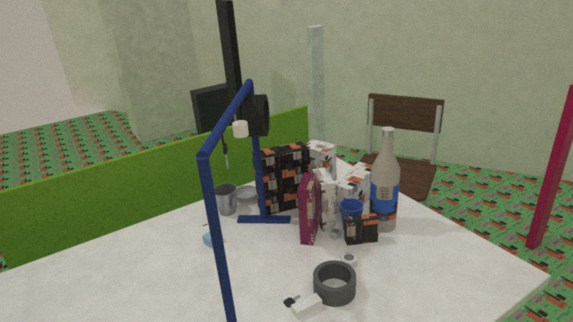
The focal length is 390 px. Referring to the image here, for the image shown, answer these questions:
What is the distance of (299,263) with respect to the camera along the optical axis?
101.1 cm

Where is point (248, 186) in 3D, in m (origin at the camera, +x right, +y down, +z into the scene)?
(-0.128, 0.087, 1.323)

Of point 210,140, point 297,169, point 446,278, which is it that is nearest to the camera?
point 210,140

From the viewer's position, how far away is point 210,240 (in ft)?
3.53

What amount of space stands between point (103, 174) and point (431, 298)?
3.365 ft

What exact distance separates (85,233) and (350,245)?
0.87 metres

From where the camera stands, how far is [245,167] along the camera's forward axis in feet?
5.09

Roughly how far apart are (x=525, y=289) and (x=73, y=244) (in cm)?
130.7

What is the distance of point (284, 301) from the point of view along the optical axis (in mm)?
899

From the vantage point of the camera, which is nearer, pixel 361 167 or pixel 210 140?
pixel 210 140

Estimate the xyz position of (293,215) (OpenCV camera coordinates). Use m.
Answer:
(0.023, 0.167, 1.199)

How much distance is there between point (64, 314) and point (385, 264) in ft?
2.55

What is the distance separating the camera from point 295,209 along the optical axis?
1229 millimetres

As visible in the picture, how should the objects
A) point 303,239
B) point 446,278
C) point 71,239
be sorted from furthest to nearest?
1. point 71,239
2. point 303,239
3. point 446,278

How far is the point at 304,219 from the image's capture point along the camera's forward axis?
1033mm

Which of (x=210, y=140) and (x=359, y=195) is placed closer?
(x=210, y=140)

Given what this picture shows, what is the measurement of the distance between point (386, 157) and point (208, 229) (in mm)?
548

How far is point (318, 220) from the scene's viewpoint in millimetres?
1144

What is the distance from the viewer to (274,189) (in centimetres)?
117.4

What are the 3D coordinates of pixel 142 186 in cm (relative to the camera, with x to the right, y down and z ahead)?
(-49.6, 8.9, 134.7)

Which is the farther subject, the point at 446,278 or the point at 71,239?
the point at 71,239

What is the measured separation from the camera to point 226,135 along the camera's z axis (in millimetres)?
1455

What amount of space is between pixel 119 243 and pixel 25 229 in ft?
1.05
